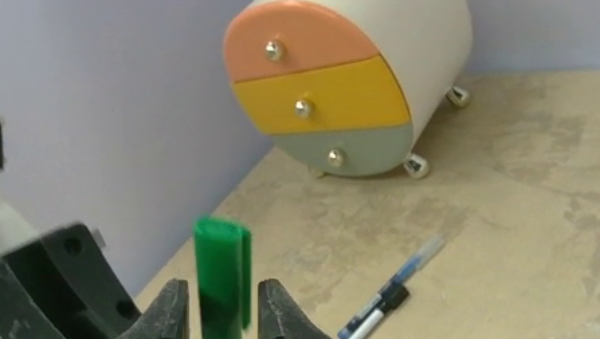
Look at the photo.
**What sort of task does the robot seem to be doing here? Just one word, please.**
Manipulation

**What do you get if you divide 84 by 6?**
It's 14.

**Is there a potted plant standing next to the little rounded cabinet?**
No, there isn't one.

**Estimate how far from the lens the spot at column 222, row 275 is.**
133 millimetres

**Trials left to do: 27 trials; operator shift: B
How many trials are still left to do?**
27 trials

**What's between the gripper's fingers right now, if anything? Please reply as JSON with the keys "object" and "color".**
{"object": "upright item with a flat, folded look", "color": "green"}

